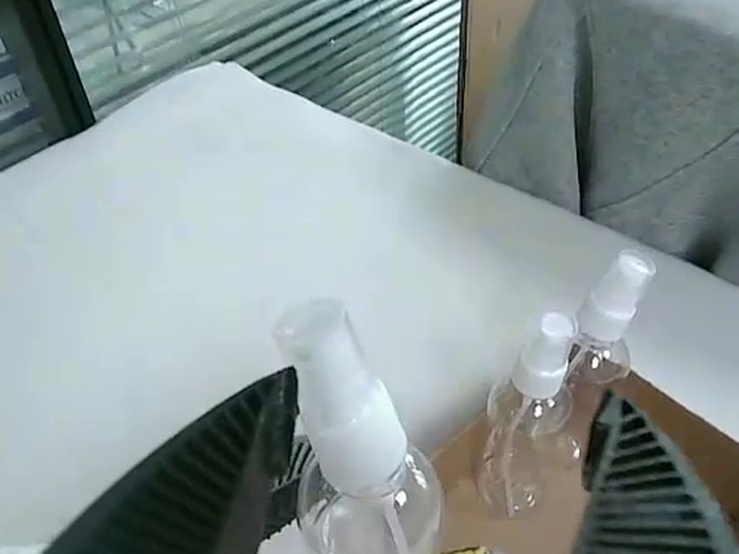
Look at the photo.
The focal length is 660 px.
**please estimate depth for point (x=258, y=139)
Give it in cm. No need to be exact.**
61 centimeters

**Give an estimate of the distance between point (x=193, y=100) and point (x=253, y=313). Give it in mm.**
296 millimeters

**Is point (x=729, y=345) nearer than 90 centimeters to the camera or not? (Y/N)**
Y

